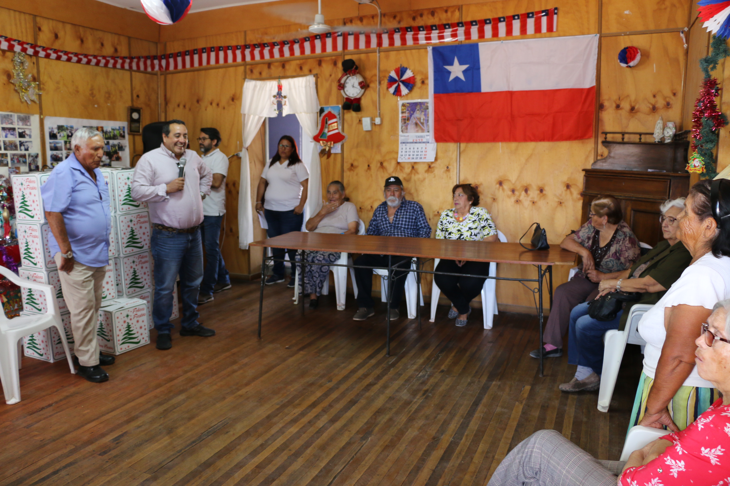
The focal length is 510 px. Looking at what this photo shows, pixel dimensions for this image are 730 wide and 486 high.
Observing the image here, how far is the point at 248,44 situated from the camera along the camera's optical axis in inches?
217

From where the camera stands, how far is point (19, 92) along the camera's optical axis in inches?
187

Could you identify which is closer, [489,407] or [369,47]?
[489,407]

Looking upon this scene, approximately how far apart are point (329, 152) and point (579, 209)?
2.47 meters

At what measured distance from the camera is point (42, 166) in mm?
4934

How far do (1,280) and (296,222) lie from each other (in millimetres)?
2584

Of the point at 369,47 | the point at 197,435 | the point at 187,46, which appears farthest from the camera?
the point at 187,46

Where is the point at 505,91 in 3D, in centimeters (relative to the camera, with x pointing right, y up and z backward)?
(124, 133, -449)

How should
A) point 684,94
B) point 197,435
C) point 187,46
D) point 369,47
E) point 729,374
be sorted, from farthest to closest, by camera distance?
point 187,46 → point 369,47 → point 684,94 → point 197,435 → point 729,374

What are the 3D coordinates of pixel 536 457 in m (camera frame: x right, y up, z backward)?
(0.53, -0.66, -1.58)

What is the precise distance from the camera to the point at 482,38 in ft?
14.9

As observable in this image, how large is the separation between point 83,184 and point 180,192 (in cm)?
69

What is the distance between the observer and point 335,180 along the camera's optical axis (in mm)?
5109

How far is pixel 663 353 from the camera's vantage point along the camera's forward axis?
1.70m

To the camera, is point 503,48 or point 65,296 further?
point 503,48

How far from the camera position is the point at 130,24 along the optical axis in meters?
5.72

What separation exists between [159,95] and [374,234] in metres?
3.32

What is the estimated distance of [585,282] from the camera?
3.52 meters

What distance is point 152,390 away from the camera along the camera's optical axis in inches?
122

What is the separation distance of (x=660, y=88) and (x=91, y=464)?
4.54 m

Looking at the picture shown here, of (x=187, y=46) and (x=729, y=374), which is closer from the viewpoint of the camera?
(x=729, y=374)

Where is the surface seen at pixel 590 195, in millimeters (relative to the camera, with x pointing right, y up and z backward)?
(1811, 385, -4117)

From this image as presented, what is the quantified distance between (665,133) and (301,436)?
338 centimetres
